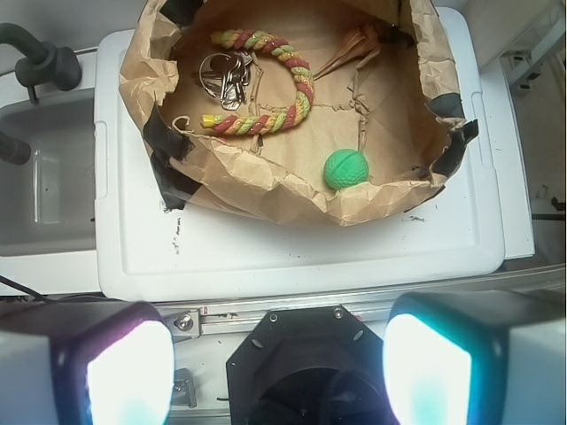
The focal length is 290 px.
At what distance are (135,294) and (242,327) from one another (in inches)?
4.73

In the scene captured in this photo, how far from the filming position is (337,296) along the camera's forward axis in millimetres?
308

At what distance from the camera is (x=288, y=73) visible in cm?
30.7

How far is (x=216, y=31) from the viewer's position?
299mm

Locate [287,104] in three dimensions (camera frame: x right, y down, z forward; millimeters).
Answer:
(19, -117, 303)

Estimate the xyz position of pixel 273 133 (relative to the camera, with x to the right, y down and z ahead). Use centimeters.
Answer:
(0.4, -8.7, 30.2)

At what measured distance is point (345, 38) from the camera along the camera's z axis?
0.988 ft

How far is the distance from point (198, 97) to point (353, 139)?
0.167 metres

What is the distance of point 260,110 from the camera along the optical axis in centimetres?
30.3

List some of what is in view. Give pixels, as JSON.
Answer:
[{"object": "black hexagonal base plate", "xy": [301, 355]}]

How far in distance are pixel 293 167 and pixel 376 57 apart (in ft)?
0.490

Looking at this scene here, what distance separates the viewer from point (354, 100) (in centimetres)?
30.5

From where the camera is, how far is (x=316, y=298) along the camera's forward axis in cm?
30.7

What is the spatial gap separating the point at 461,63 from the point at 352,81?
0.472ft

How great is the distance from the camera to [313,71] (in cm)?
30.7
